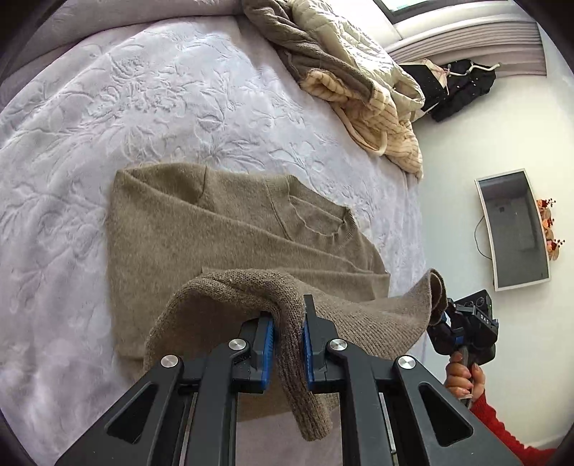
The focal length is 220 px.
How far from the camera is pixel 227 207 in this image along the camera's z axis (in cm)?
21.0

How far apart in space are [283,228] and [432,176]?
3.922 feet

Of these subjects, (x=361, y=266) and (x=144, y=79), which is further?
(x=361, y=266)

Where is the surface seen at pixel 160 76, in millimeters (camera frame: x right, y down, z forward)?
(-143, -187, 162)

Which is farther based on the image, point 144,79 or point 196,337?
point 144,79

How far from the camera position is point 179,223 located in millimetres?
176

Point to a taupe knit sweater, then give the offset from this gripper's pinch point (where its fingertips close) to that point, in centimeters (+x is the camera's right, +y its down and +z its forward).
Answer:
(215,229), offset (-6.7, -4.8, 6.6)

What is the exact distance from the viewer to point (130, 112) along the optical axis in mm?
144

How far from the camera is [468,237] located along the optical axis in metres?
0.832

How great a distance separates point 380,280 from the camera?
0.362 metres

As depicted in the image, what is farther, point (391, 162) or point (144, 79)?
point (391, 162)

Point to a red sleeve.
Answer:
(502, 426)

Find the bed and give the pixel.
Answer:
(89, 107)

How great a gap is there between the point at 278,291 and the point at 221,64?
310 millimetres

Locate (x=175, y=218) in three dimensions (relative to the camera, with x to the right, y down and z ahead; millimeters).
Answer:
(-98, -21, 174)

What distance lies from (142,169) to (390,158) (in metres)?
0.653

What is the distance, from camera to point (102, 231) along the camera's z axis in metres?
0.132

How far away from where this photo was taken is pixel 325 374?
0.208ft

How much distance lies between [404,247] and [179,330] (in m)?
0.572

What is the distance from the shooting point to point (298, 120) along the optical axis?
315 mm
